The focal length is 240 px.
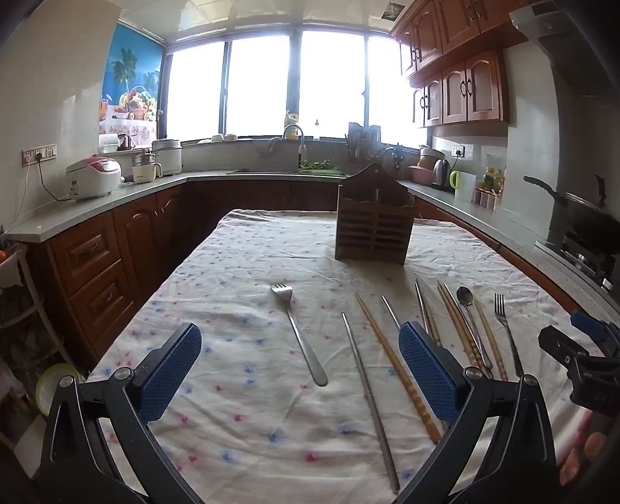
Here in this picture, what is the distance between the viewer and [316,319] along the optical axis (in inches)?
11.33

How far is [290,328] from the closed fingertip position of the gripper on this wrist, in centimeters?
14.9

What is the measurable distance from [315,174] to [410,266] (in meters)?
1.17

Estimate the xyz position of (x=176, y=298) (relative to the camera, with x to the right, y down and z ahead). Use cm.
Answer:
(-17.3, 6.3, 30.7)

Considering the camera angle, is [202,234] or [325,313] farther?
[202,234]

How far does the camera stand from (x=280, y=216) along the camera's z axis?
70.7 cm

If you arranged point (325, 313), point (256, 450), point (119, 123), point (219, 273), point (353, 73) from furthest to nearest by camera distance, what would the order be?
1. point (353, 73)
2. point (119, 123)
3. point (219, 273)
4. point (325, 313)
5. point (256, 450)

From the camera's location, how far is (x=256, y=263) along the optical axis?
41.8 centimetres

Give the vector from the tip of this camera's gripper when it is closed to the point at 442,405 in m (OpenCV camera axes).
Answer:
(0.050, 0.017, -0.072)

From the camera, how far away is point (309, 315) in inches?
11.58

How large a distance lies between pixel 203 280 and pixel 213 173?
4.793 feet

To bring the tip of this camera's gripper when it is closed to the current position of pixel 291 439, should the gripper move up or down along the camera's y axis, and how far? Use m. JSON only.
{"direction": "down", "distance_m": 0.108}

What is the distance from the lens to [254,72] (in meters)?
1.75

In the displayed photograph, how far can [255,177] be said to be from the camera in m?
1.40

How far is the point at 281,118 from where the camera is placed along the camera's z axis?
1.92 metres

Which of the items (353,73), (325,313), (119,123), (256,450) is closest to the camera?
(256,450)

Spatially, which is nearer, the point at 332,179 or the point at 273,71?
the point at 332,179

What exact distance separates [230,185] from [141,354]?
1375 mm

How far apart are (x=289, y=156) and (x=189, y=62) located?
5.125ft

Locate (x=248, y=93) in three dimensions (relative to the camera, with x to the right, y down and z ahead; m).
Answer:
(-0.459, -1.507, 1.839)

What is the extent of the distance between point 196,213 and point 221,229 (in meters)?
1.08

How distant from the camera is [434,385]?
68mm

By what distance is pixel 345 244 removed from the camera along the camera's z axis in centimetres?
44.3

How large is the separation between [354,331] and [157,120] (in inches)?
101.75

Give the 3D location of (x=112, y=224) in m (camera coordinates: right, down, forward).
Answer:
(-0.805, -0.131, 0.804)

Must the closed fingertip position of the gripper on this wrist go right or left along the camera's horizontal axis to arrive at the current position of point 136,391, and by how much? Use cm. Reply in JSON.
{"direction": "left", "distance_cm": 5.3}
